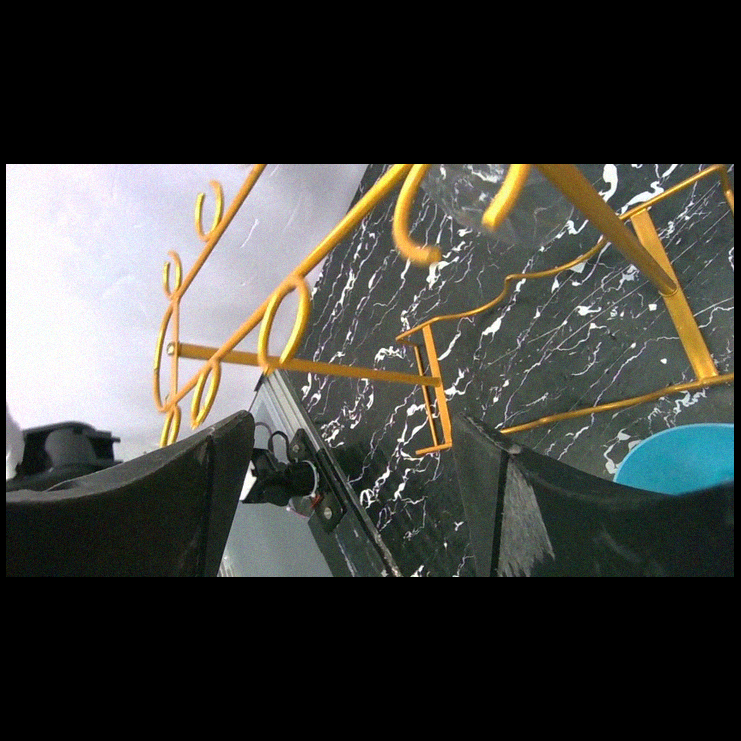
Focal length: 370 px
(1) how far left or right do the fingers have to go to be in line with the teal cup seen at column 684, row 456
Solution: right: 0.183 m
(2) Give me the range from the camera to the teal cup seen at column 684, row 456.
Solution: 0.205 m
